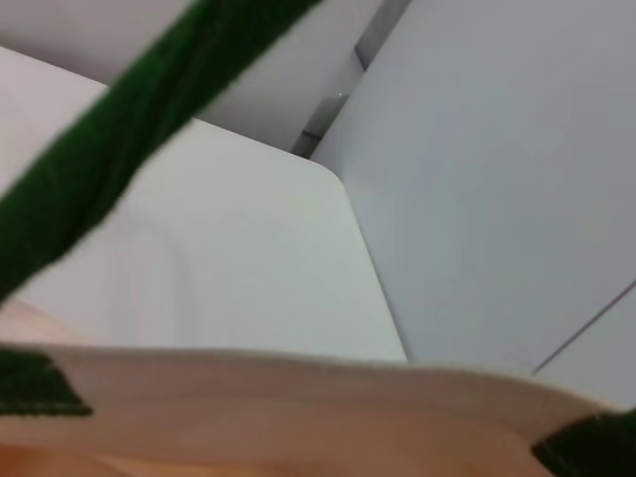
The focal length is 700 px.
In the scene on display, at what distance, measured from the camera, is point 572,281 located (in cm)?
44.1

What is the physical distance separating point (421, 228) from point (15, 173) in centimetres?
31.4

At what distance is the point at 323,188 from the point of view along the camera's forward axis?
0.673 m

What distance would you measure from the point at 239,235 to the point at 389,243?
150mm

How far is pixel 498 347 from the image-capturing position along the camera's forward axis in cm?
48.9

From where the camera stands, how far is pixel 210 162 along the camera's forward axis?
59.8 centimetres

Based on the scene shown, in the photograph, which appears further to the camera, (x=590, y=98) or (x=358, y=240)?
(x=358, y=240)

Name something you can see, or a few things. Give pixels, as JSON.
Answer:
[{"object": "green handle", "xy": [117, 149]}]

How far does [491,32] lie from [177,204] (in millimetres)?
280

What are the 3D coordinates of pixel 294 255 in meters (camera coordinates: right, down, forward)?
(-0.019, 0.014, 0.567)

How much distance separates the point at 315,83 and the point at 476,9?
0.175m

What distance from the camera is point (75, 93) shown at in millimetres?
564

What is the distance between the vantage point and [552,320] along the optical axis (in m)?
0.452

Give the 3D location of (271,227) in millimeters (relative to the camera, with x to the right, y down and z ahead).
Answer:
(-38, -9, 577)

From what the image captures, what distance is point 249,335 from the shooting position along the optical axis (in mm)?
470

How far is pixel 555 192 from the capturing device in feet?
1.539
